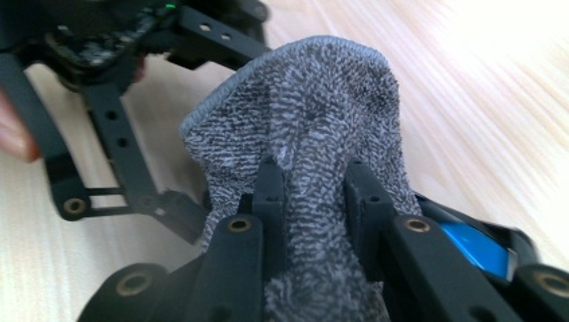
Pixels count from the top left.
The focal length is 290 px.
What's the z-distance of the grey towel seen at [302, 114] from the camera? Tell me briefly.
Depth: 93 mm.

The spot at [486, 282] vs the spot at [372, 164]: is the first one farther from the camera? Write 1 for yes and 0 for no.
0

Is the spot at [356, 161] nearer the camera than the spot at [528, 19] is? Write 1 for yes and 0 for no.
1

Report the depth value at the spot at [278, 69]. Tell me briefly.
The spot at [278, 69] sits about 92 mm away.

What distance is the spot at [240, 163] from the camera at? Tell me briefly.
I'd say 100 mm.

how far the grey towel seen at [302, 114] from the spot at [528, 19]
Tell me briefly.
Approximately 257 mm.

